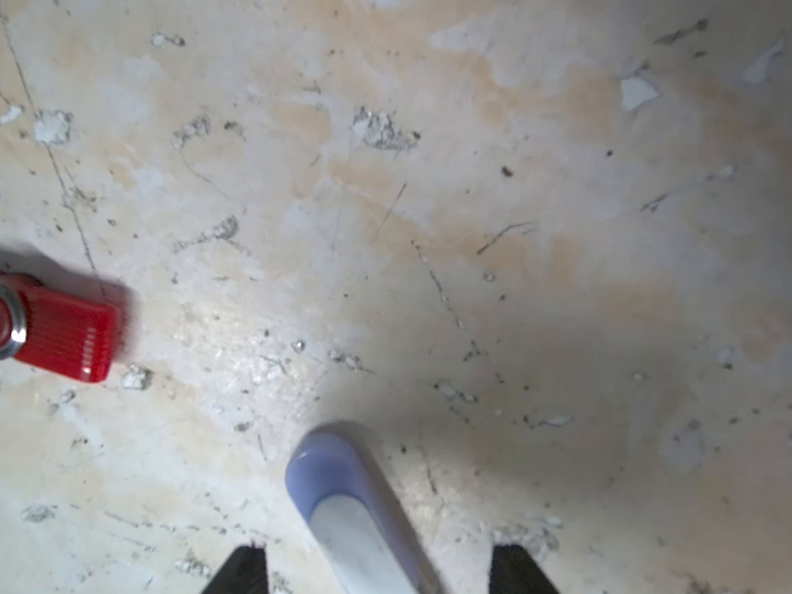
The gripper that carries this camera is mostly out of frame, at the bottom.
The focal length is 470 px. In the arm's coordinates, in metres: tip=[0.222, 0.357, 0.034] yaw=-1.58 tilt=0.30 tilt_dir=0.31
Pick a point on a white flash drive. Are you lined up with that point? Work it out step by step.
White flash drive: at (363, 533)
Going straight down, the gripper lands at: (369, 520)
Error right in the image ≈ -0.002 m
Error up in the image ≈ -0.003 m
Image right, in the arm's axes = (cos(yaw), sin(yaw)) = (cos(-1.58), sin(-1.58)) = (-0.009, -1.000)
Image up, in the arm's axes = (-sin(yaw), cos(yaw)) = (1.000, -0.009)
Move = error right × image right + error up × image up = -0.002 × (-0.009, -1.000) + (-0.003) × (1.000, -0.009) = (-0.003, 0.002) m
Target = tip + move = (0.222, 0.357) + (-0.003, 0.002) = (0.219, 0.359) m
Distance to move = √((-0.003)² + 0.002²) = 0.004 m
Lined up (within 0.02 m)? 0.004 < 0.02, so yes
